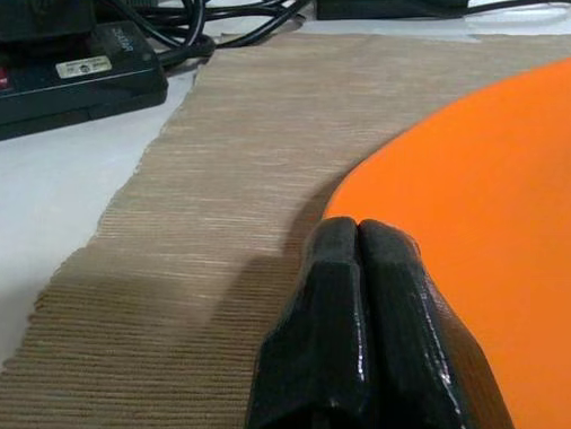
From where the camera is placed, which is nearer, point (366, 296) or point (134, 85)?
point (366, 296)

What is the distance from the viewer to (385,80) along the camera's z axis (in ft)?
0.839

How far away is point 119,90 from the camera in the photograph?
0.246 meters

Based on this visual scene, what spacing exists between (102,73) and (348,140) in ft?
0.442

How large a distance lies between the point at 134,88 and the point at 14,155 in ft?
0.218

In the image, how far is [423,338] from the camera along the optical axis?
0.060 m

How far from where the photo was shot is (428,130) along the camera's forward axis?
0.180m

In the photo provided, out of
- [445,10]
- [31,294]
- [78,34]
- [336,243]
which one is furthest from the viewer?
[445,10]

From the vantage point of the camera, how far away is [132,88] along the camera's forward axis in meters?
0.248

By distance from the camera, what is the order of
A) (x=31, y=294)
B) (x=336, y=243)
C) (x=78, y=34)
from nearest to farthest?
(x=336, y=243), (x=31, y=294), (x=78, y=34)

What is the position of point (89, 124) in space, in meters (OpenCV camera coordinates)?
(-0.102, -0.047, 0.246)

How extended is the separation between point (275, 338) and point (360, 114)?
17.4cm

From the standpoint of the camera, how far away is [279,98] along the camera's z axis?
244 millimetres

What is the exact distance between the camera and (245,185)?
181mm

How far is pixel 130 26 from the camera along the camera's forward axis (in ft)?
0.888

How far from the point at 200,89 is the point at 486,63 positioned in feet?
0.574

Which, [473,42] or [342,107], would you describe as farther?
[473,42]

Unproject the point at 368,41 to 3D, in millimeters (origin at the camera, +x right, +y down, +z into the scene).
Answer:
(59, -122, 315)

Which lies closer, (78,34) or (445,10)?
(78,34)

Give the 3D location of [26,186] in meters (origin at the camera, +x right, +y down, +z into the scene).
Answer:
(-0.108, -0.012, 0.198)

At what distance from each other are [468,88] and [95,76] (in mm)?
198

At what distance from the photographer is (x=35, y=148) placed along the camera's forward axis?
0.749 ft

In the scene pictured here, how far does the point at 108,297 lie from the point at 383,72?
200 millimetres
